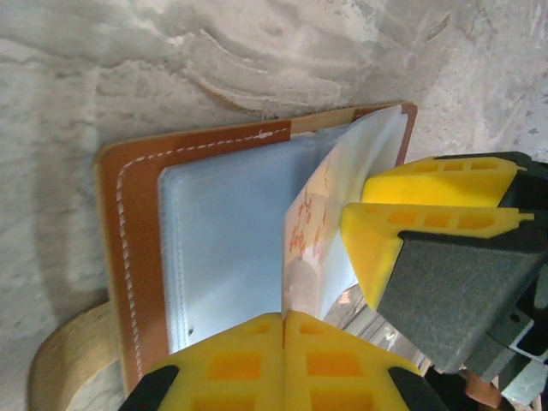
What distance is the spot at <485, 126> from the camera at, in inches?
about 13.3 inches

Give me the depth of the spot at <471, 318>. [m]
about 0.106 meters

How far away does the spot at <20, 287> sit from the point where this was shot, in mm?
about 68 millimeters

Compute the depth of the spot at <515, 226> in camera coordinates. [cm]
about 10.1 centimeters

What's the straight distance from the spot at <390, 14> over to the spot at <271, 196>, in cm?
about 8.8 centimeters

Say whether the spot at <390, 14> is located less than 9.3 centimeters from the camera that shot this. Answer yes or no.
no

